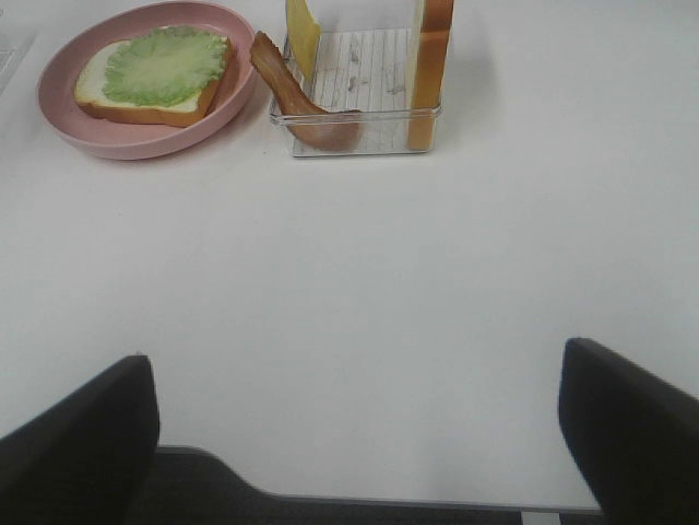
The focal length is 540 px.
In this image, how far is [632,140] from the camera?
0.43 metres

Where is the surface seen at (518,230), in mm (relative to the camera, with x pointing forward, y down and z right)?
(393, -9, 121)

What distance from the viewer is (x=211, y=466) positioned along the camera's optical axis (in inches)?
12.75

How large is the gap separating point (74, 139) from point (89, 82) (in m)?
0.08

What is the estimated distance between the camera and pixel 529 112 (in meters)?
0.46

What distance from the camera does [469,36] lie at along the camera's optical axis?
52.3 centimetres

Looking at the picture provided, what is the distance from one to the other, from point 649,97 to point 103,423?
482 millimetres

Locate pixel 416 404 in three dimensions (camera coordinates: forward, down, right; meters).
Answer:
(0.331, 0.097, 0.040)

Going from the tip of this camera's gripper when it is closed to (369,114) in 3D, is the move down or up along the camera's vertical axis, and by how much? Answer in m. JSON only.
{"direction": "up", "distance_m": 0.127}

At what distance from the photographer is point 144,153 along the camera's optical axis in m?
0.46

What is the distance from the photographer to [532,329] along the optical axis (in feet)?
1.15

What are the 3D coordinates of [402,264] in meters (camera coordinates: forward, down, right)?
(0.387, 0.015, 0.037)

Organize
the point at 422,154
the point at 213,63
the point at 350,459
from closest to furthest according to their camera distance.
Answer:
the point at 350,459
the point at 422,154
the point at 213,63

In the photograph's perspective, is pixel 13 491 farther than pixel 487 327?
No

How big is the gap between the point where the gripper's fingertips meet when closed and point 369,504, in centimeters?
21.7

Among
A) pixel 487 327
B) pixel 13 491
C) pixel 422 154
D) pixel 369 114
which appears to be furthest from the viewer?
pixel 422 154

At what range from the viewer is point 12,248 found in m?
0.43

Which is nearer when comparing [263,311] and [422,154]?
[263,311]

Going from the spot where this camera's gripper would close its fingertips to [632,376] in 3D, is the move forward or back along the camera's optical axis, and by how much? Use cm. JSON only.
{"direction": "back", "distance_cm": 2.3}

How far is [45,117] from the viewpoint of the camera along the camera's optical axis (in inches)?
18.53

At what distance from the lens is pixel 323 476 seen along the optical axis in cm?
31.4

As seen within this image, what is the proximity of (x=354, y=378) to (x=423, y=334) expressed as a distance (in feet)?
0.17

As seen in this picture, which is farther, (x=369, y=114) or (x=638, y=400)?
(x=369, y=114)

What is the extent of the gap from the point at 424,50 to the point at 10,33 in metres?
0.52

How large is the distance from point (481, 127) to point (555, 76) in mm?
89

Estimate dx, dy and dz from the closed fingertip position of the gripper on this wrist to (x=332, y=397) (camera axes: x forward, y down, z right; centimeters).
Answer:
(21.8, 6.4, -1.1)

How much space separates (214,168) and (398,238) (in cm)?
17.2
